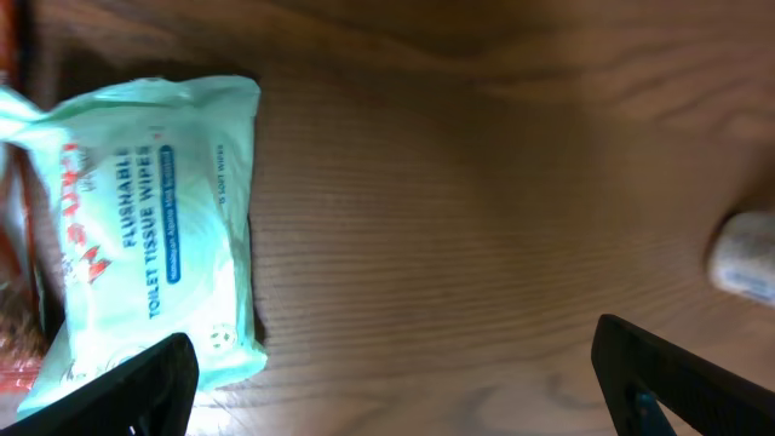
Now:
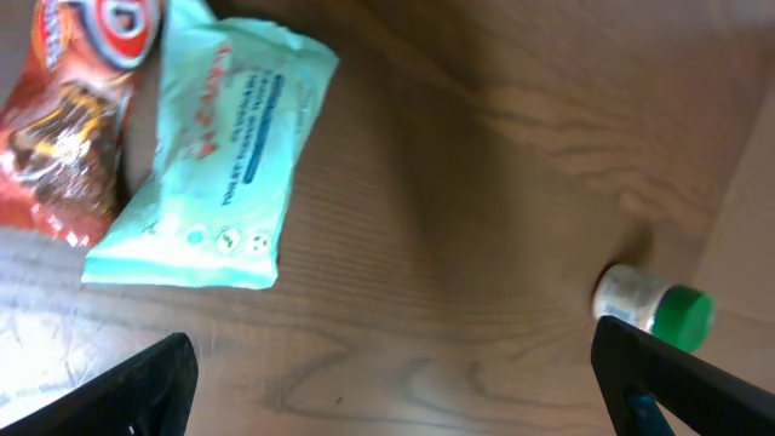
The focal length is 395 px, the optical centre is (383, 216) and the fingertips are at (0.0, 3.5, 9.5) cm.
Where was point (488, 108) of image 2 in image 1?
[499, 74]
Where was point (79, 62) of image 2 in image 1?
out of view
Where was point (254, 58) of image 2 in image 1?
[118, 140]
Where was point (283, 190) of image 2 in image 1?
[230, 272]
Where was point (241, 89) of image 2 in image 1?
[113, 183]
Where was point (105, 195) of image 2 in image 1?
[21, 337]
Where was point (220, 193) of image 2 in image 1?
[141, 307]
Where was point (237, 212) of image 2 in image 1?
[176, 317]
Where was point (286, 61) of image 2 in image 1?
[169, 124]
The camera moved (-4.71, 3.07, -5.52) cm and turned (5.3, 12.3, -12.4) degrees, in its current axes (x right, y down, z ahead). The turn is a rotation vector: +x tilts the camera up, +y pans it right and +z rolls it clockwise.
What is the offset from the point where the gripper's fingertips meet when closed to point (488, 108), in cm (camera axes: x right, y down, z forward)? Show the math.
In image 1: (499, 74)
Lens distortion: small
Without the rotation = (499, 74) rotated by (-5.3, -12.3, 12.4) degrees = (432, 136)
Shift in x = 432 - 488 = -56 px
Pixels from centre = 432 - 383 = 49 px
Depth = (focal length * move right - pixels from centre * move ahead) / shift = (395 * (-4.71) - 49 * (-5.52)) / (-56) = (-1860.45 - (-270.48)) / (-56) = -1589.97 / (-56) = 28.4 cm
Right of the camera = (x - centre x) * depth / focal length = (488 - 383) * 28.4 / 395 = 7.5 cm
Down from the camera = (y - centre y) * depth / focal length = (108 - 216) * 28.4 / 395 = -7.8 cm
Offset = (right, down, depth) - fingertips = (7.5, -7.8, 28.4) - (0.0, 3.5, 9.5) = (7.5, -11.3, 18.9) cm
Is that point where the fingertips would close? no
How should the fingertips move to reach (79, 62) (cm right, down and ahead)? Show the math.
In image 1: out of view, so can't triangulate
Estimated depth: about 13.6 cm
Right of the camera: about -10.6 cm
Down from the camera: about -5.4 cm
Offset = (right, down, depth) - fingertips = (-10.6, -5.4, 13.6) - (0.0, 3.5, 9.5) = (-10.6, -8.9, 4.1) cm
Is that point where the fingertips would close? no
